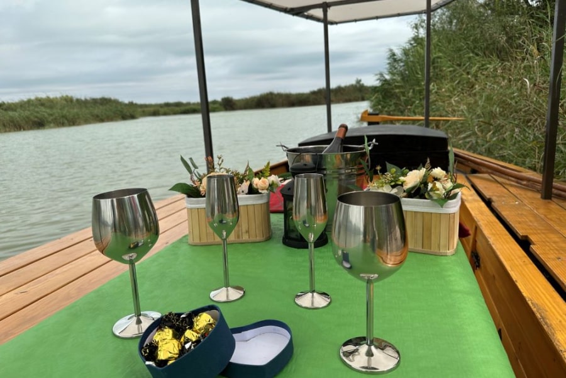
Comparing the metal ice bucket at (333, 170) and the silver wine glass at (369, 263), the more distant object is the metal ice bucket.
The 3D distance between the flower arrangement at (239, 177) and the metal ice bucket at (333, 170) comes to 0.231 metres.
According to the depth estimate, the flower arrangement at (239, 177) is 1.202 metres from the camera.
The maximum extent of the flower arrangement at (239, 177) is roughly 0.254 metres.
